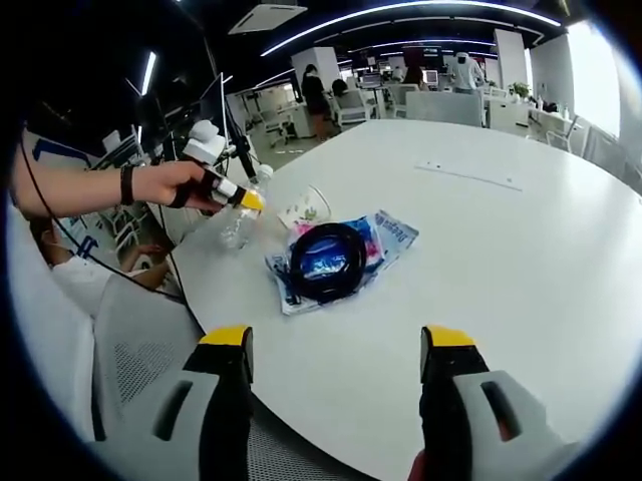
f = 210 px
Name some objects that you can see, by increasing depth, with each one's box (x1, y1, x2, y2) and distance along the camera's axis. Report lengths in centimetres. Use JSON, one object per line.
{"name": "black coiled cable", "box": [287, 223, 366, 304], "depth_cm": 26.0}
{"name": "white paper cup", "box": [277, 185, 331, 229], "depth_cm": 35.7}
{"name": "computer monitor", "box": [200, 74, 256, 178], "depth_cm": 50.3}
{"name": "white office chair", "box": [406, 92, 484, 127], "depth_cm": 80.2}
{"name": "white office chair", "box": [386, 84, 419, 118], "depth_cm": 201.2}
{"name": "computer monitor", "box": [423, 70, 438, 86], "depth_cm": 225.9}
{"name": "white office chair", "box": [332, 90, 372, 127], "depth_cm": 253.7}
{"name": "computer monitor", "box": [361, 72, 382, 88], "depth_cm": 281.5}
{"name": "white office chair", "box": [260, 110, 292, 147], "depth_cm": 405.8}

